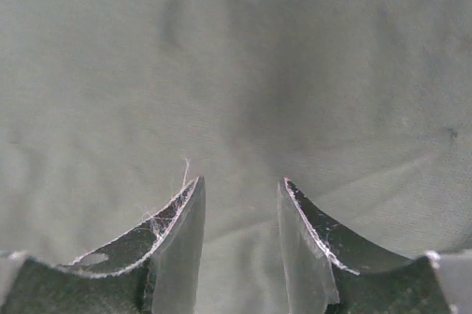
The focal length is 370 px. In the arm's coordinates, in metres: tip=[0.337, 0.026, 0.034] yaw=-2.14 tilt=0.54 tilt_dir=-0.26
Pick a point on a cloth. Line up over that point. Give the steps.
Cloth: at (355, 56)
Going straight down, the gripper lands at: (250, 161)
Gap right in the picture ≈ 0.043 m
Gap up in the picture ≈ 0.050 m
Picture right, in the arm's axes = (cos(yaw), sin(yaw)) = (cos(-2.14), sin(-2.14)) = (-0.539, -0.842)
Picture up, in the arm's axes = (-sin(yaw), cos(yaw)) = (0.842, -0.539)
Move = gap right * picture right + gap up * picture up = 0.043 * (-0.539, -0.842) + 0.050 * (0.842, -0.539) = (0.019, -0.063) m
Target = tip + move = (0.337, 0.026) + (0.019, -0.063) = (0.356, -0.037) m
Distance to move = sqrt(0.019^2 + (-0.063)^2) = 0.066 m
Already lined up (within 0.02 m)? 0.066 >= 0.02, so no
